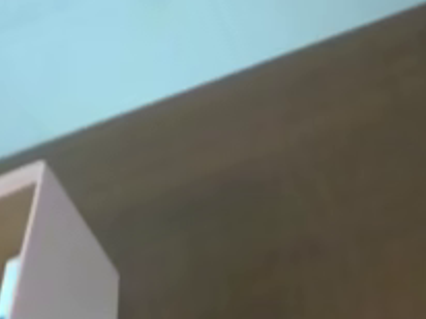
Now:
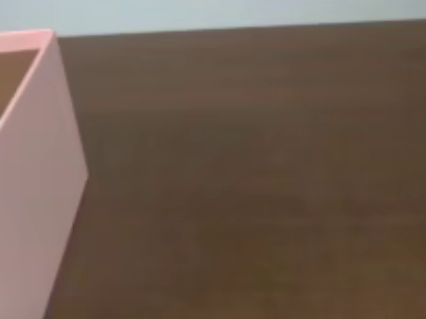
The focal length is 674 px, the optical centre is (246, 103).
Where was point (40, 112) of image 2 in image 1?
[54, 240]
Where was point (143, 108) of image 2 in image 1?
[154, 189]
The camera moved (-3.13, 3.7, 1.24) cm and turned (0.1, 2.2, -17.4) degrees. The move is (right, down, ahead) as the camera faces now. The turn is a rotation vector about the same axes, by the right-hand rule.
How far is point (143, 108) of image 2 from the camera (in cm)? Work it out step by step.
Same point in image 1: (154, 189)
Lens distortion: small
Corrected for the turn = (154, 189) rotated by (-0.1, -2.2, 17.4) degrees = (106, 155)
Shift in y = 155 − 108 = 47 px
Pixels from centre = 155 − 103 = 52 px
Depth = (focal length × move down − pixels from centre × move ahead) / shift = (674 × 3.7 − 52 × 1.24) / 47 = (2493.8 − 64.48) / 47 = 2429.32 / 47 = 51.7 cm
